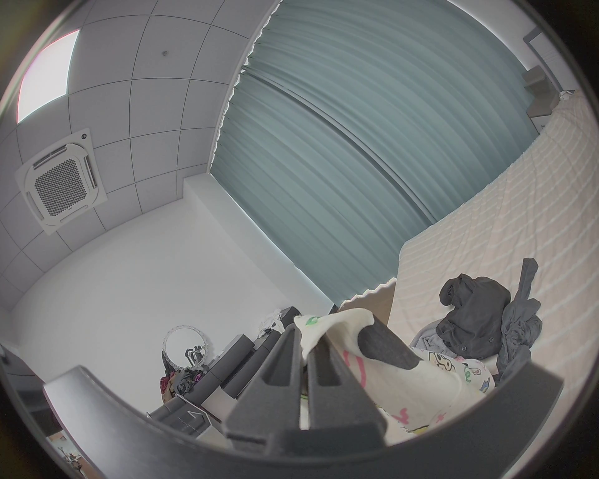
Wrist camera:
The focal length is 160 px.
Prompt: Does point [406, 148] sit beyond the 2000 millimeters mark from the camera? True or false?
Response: False

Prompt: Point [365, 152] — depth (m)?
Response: Approx. 1.176 meters

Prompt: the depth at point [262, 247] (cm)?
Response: Approx. 214.0 centimeters

